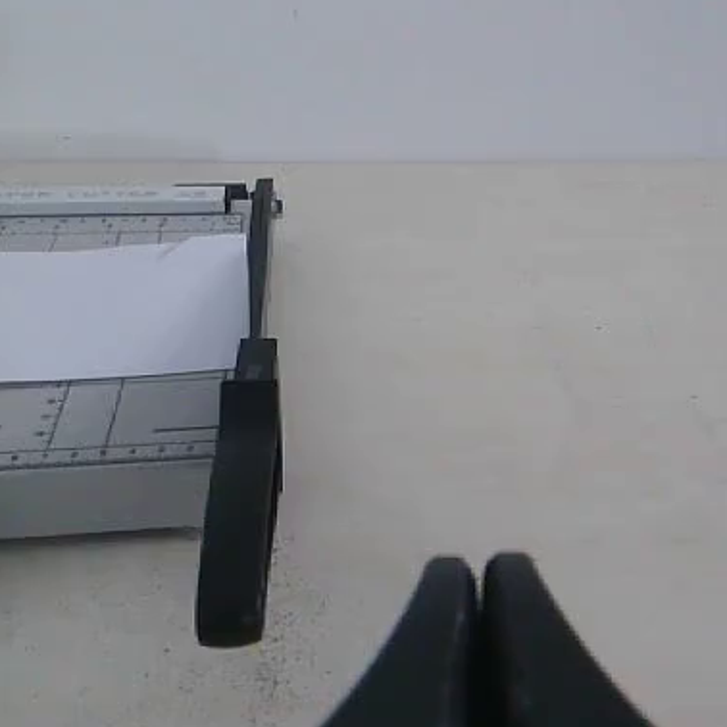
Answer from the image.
- Can you see the blade handle?
- yes
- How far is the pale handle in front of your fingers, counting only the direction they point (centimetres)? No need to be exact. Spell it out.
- not visible
